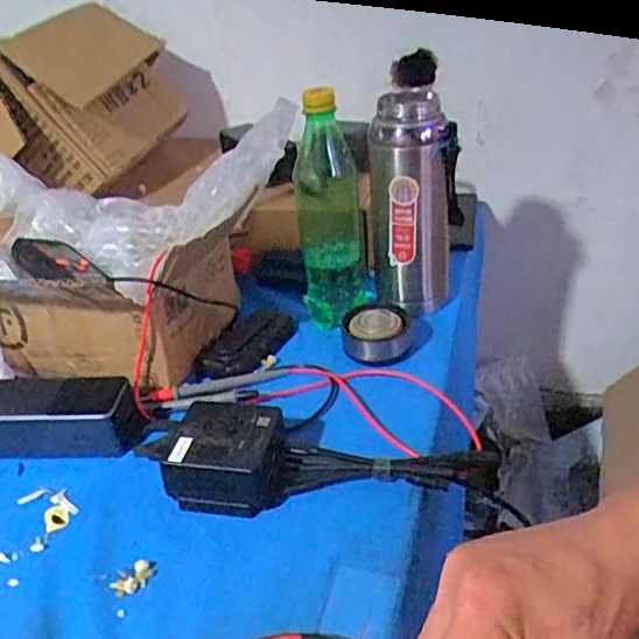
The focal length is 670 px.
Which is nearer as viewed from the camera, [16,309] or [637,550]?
[637,550]

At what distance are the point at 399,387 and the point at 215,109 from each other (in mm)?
583

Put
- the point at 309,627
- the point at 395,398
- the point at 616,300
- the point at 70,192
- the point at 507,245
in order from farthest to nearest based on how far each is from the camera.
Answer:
the point at 616,300
the point at 507,245
the point at 70,192
the point at 395,398
the point at 309,627

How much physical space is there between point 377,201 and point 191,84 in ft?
1.51

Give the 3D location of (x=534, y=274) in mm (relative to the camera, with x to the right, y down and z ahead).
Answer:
(342, -71, 1072)

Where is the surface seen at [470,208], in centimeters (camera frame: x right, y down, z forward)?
(21.5, -15.9, 96.1)

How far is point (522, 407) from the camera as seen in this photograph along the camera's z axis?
1032 millimetres

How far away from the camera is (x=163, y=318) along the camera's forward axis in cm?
59.9

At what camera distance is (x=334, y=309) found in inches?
28.12

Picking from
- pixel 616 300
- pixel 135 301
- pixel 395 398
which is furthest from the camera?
pixel 616 300

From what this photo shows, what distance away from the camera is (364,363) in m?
0.63

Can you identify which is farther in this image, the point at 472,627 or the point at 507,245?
the point at 507,245

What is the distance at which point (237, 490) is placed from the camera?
492 mm

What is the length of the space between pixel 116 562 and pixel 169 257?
9.19 inches

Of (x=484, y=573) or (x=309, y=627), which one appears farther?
(x=309, y=627)

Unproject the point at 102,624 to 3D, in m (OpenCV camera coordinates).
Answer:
(-0.140, 0.196, 0.435)

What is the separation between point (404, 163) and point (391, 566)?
0.36 metres

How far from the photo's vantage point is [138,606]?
1.455ft

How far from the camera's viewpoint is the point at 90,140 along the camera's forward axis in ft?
2.66

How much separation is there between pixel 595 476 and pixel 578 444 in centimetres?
6.0

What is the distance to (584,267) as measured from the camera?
108.8 cm

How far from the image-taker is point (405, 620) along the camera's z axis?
1.390ft

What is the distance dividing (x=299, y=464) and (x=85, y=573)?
0.549 feet
